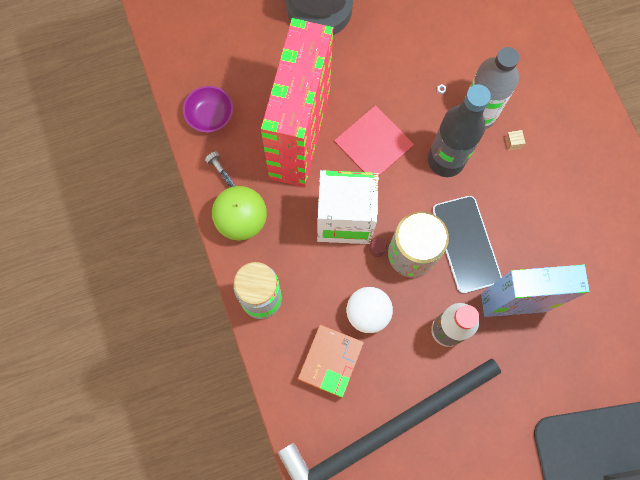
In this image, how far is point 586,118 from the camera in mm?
1171

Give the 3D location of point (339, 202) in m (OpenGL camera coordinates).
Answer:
(0.027, 0.051, -0.995)

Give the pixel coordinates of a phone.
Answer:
[468, 245]

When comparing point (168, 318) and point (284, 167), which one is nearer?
point (284, 167)

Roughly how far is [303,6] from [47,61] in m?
0.986

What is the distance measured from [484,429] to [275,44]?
68.5 cm

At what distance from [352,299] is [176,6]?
22.71 inches

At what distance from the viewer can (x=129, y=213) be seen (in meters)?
1.753

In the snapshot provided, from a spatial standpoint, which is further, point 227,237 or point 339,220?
point 227,237

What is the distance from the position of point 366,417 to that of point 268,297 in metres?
0.243

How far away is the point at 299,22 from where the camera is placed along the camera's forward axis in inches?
38.65

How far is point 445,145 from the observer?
1.039 m

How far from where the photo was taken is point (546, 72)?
3.904 feet

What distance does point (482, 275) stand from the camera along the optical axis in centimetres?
109.8

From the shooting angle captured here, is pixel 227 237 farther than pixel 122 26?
No

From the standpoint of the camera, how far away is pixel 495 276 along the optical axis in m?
1.098

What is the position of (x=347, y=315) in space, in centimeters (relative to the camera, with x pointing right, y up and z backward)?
(4.0, -10.9, -105.4)

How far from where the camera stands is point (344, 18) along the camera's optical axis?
1174mm
